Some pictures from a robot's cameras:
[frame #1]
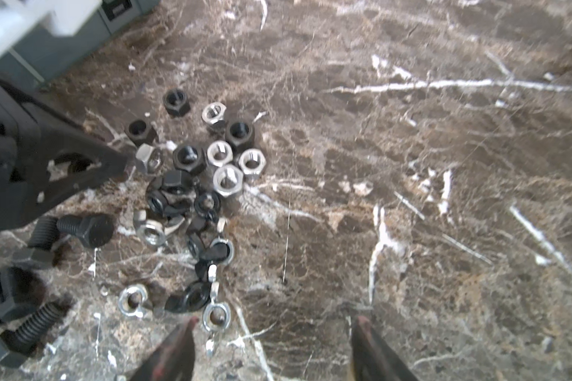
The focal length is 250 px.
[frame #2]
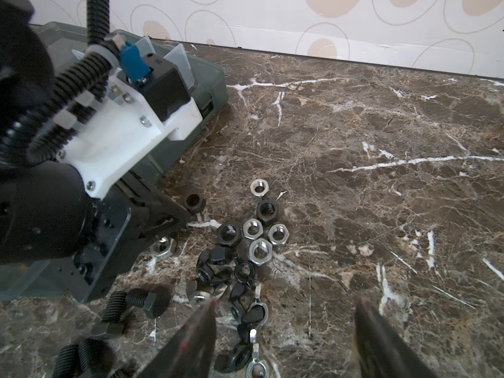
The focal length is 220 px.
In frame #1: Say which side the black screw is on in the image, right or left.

Left

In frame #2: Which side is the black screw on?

Left

